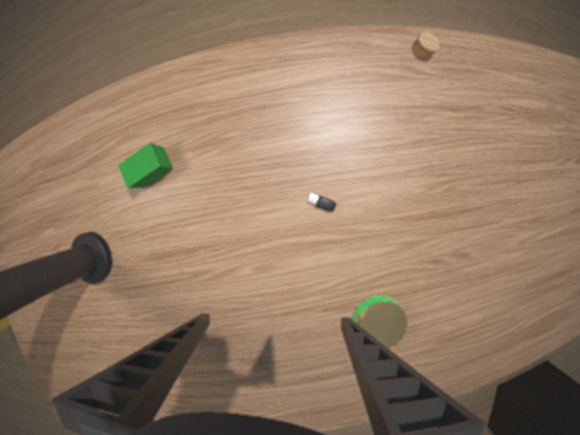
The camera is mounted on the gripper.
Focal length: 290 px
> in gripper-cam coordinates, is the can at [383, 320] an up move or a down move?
down
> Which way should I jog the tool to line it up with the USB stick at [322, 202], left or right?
right
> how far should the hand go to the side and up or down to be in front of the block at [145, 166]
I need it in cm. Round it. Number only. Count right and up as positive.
-19, 12
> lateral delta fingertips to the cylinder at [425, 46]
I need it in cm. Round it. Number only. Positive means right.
21
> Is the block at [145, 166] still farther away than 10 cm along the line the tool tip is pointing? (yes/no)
Yes.
